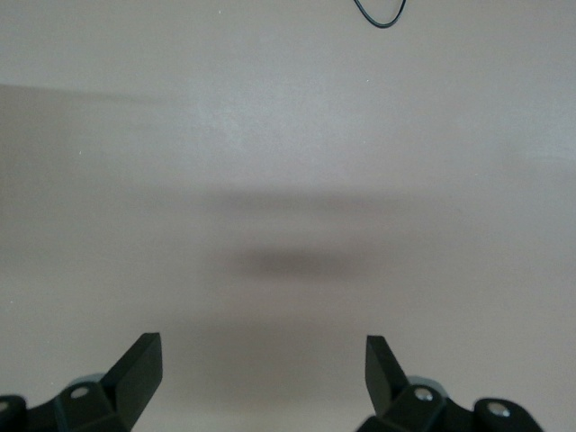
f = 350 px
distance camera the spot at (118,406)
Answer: around 0.114 m
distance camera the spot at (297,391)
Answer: around 0.540 m
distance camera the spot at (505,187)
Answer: around 0.489 m
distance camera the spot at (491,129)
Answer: around 0.474 m
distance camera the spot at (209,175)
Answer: around 0.476 m
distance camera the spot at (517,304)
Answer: around 0.522 m
